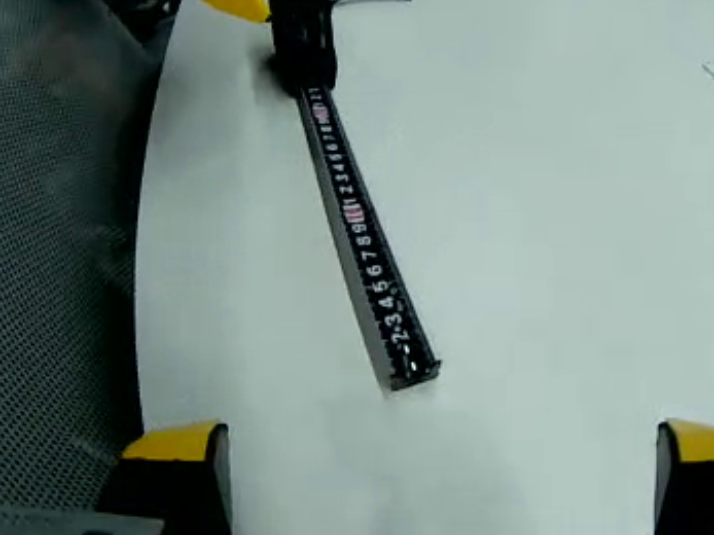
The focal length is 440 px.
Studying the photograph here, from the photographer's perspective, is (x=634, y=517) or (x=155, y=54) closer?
(x=634, y=517)

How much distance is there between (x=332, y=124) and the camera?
0.30m

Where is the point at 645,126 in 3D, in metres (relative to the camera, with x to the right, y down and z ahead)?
(0.238, -0.117, 0.291)

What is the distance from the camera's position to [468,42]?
0.36m

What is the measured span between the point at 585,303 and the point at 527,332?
4.0 cm

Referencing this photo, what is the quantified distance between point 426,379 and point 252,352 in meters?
0.09

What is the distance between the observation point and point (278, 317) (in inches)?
9.25

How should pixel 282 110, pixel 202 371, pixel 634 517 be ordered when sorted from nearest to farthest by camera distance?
pixel 634 517 < pixel 202 371 < pixel 282 110

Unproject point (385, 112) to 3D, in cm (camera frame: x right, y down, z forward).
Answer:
(1.9, -11.7, 31.4)

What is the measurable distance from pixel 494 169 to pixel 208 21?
379mm

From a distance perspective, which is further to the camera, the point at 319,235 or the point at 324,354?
the point at 319,235

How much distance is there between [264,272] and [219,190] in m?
0.08

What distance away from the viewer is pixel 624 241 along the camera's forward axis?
0.24 meters

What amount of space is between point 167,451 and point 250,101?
313 mm

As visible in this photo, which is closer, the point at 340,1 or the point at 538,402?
the point at 538,402

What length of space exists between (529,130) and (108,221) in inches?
12.70

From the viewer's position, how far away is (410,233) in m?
0.26

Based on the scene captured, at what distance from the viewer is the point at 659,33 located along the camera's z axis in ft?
1.24

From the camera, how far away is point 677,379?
0.619ft

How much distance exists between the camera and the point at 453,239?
0.25m

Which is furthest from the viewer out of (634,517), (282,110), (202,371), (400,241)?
(282,110)

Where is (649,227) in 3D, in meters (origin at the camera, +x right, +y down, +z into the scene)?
(0.193, -0.024, 0.241)

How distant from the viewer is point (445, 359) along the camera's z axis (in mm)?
215
